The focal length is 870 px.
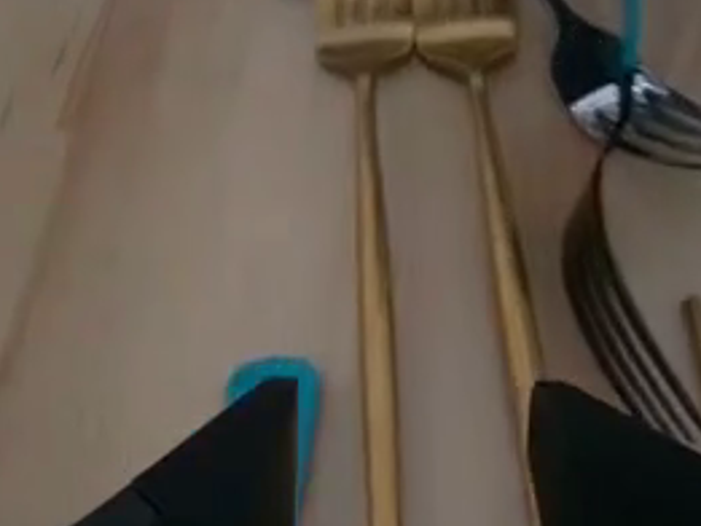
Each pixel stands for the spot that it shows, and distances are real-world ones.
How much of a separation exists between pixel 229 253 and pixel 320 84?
2.19 inches

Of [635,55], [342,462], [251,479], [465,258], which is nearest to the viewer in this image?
[251,479]

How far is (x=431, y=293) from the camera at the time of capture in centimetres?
20.0

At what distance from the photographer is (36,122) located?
236 mm

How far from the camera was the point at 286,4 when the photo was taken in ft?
0.82

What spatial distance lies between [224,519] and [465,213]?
0.494ft

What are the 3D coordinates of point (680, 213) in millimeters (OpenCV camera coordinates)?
(78, -12, 205)

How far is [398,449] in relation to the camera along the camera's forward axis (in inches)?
7.20

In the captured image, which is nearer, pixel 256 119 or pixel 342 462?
pixel 342 462

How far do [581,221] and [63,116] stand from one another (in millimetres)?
139

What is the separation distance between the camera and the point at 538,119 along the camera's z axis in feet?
0.73

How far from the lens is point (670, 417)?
18.1 cm

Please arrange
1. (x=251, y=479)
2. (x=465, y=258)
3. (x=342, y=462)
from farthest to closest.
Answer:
(x=465, y=258), (x=342, y=462), (x=251, y=479)

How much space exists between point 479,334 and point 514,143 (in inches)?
2.11

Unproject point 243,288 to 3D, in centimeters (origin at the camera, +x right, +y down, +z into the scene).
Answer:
(-2.5, 0.6, 20.5)

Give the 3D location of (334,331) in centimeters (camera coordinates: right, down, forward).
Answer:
(-0.4, 1.6, 19.8)

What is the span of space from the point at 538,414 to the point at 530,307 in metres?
0.10

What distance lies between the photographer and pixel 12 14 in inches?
10.15

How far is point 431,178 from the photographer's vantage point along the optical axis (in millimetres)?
216

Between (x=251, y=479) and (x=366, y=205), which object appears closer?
(x=251, y=479)

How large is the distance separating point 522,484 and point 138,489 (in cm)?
11.9

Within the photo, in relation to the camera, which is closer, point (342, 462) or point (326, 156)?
point (342, 462)

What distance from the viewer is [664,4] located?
0.24 metres
